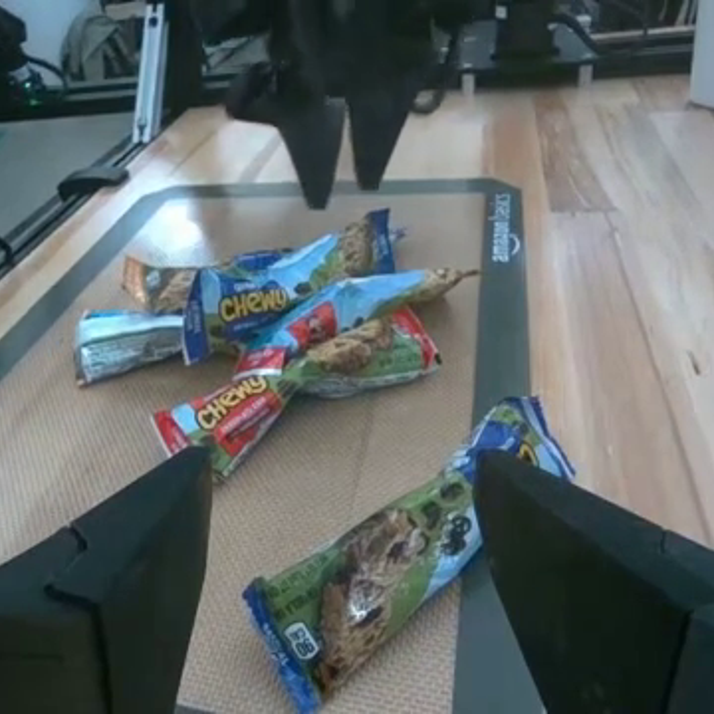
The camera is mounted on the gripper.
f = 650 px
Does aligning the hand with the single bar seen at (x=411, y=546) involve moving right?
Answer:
Yes
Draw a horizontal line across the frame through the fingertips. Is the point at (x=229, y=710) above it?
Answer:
No.
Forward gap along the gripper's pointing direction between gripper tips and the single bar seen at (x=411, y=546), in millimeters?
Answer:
74mm from the fingertips.
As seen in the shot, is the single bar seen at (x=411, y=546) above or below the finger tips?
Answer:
In the shot, the single bar seen at (x=411, y=546) is below the finger tips.
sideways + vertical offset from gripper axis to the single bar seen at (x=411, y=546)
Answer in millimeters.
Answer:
Move the gripper 31mm to the right and 71mm down.
